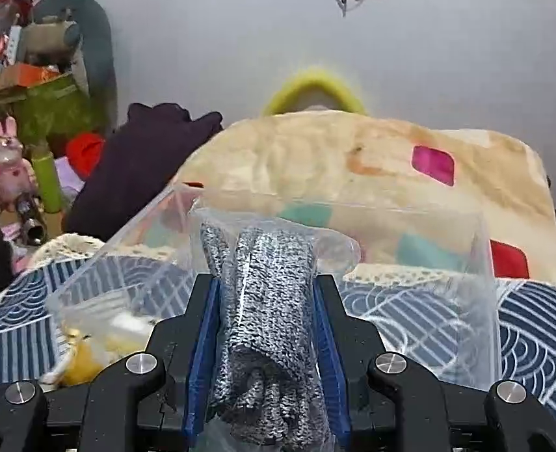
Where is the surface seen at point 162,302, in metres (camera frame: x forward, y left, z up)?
(0.322, 0.095, -0.064)

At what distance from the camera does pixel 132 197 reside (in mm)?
716

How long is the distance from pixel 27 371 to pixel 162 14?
155.1 centimetres

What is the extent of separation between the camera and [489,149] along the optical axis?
0.714 m

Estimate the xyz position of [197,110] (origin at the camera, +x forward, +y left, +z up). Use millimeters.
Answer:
(1638, 342, 489)

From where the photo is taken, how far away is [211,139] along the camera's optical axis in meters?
0.800

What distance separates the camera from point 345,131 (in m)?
0.752

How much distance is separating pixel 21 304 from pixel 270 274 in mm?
322

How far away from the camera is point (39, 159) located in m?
0.898

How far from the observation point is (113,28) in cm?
150.8

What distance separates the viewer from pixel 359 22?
4.229 feet

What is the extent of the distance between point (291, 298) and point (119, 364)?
5.3cm

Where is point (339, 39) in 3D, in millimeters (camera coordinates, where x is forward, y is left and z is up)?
(1343, -228, 673)

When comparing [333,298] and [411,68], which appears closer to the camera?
[333,298]

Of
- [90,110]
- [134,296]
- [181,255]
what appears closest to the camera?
[134,296]

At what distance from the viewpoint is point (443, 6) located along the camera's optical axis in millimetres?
1174

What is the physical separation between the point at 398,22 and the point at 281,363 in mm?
1442

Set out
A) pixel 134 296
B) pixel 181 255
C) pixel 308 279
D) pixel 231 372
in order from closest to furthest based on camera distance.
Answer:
pixel 231 372 < pixel 308 279 < pixel 134 296 < pixel 181 255

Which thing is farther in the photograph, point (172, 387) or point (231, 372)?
point (231, 372)

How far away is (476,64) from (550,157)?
1.670ft

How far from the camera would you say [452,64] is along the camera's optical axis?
128.1 cm

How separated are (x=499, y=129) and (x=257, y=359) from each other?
1.578 meters

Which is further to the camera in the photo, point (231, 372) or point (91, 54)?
point (91, 54)
